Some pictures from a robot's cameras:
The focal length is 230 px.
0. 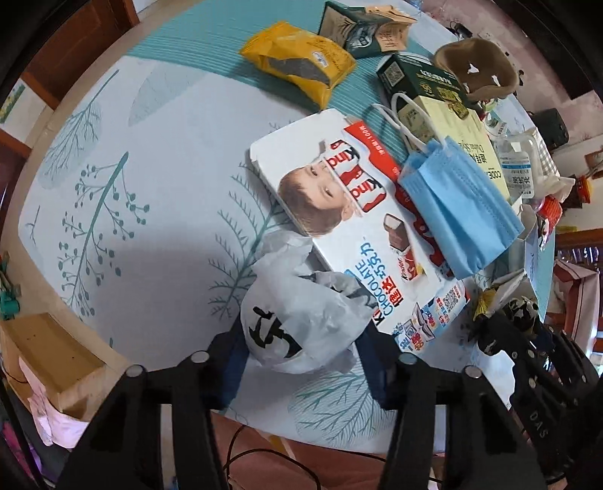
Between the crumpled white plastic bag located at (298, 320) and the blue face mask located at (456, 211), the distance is 113 millimeters.
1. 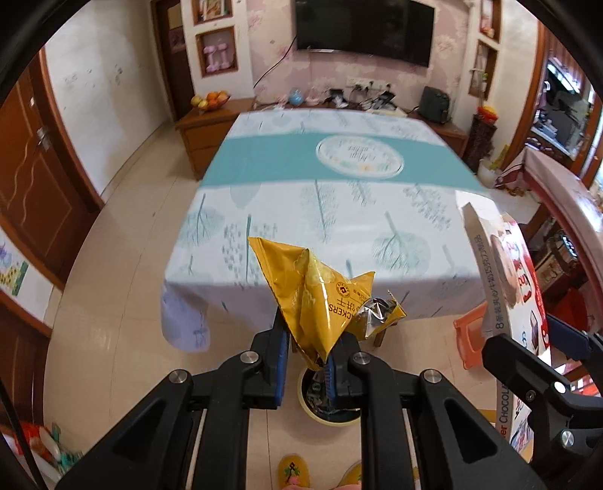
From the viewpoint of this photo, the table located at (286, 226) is 353 millimeters away.
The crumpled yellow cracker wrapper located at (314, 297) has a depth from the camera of 97 millimeters.
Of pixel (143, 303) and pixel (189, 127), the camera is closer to pixel (143, 303).
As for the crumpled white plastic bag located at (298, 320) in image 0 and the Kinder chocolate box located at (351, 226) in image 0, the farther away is the Kinder chocolate box.
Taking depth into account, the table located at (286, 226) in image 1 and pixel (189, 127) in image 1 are 1372 millimeters apart.
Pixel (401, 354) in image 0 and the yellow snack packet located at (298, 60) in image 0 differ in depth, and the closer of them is pixel (401, 354) in image 0.
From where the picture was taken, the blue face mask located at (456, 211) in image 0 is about 116 millimeters away.
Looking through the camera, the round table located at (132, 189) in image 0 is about 119 millimeters away.
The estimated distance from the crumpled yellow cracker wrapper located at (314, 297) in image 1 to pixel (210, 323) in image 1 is 978 millimeters.
